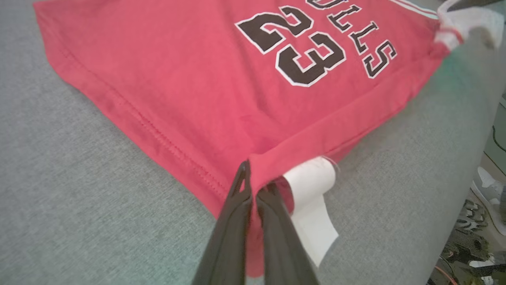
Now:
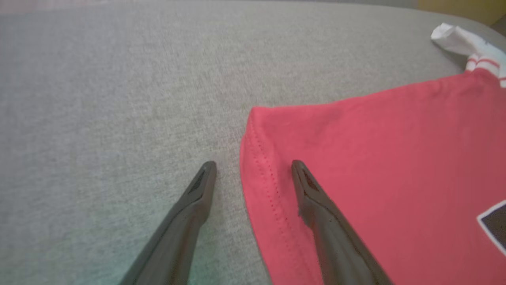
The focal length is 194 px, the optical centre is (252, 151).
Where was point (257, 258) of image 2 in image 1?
[148, 157]
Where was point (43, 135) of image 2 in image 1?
out of view
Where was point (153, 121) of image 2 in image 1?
[42, 95]
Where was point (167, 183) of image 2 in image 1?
[66, 132]
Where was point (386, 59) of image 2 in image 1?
out of view
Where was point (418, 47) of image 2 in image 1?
out of view
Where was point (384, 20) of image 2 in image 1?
out of view
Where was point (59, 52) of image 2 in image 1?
out of view
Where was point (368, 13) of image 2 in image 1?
out of view
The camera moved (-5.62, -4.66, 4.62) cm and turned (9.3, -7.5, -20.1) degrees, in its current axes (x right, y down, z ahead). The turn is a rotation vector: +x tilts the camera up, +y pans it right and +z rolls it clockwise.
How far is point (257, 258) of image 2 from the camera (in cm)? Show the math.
Same point in image 1: (148, 157)
Lens distortion: small
Without the rotation = (148, 157) rotated by (-9.3, 7.5, 20.1) degrees = (177, 157)
Disparity in y = 157 - 258 = -101 px
Pixels from centre = 157 - 151 = 6 px
Depth = (focal length · move down - pixels from centre · move ahead) / disparity = (194 · (-4.66) - 6 · 4.62) / (-101) = (-904.04 - 27.72) / (-101) = -931.76 / (-101) = 9.2 cm
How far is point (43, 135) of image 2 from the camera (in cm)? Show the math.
Same point in image 1: out of view, so can't triangulate
Estimated depth ≈ 9.7 cm
